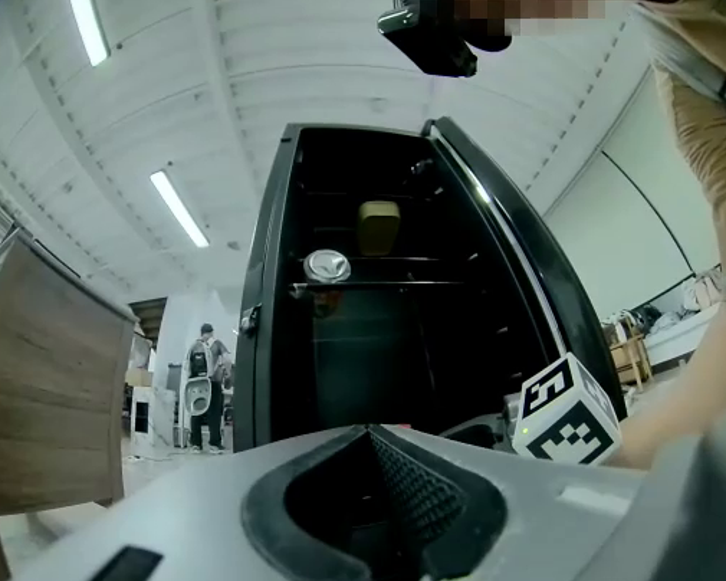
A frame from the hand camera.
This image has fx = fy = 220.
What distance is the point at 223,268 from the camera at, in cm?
approx. 356.9 cm
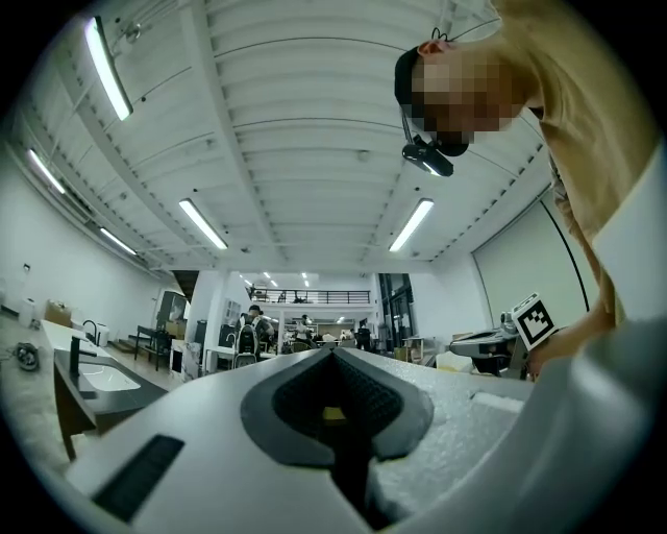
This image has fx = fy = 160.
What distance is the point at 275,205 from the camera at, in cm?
approx. 233.5 cm
